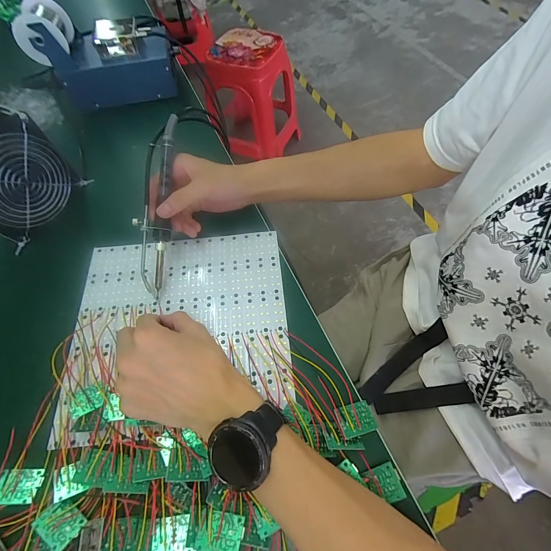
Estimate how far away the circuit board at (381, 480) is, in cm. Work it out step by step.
Edges: (376, 466), (393, 503)
Real size ≈ 3.4 cm
Size in pixels = sqrt((393 - 376)^2 + (503 - 466)^2) = 41 px
Focal length ≈ 300 px
Depth = focal length * real size / size in pixels = 300 * 3.4 / 41 = 24.9 cm
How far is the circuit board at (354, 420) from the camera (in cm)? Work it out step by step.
Edges: (339, 426), (373, 414)
Real size ≈ 3.3 cm
Size in pixels = sqrt((373 - 339)^2 + (426 - 414)^2) = 36 px
Depth = focal length * real size / size in pixels = 300 * 3.3 / 36 = 27.5 cm
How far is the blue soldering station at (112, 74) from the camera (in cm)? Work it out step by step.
Edges: (32, 43), (173, 59)
Real size ≈ 23.9 cm
Size in pixels = sqrt((173 - 32)^2 + (59 - 43)^2) = 142 px
Depth = focal length * real size / size in pixels = 300 * 23.9 / 142 = 50.5 cm
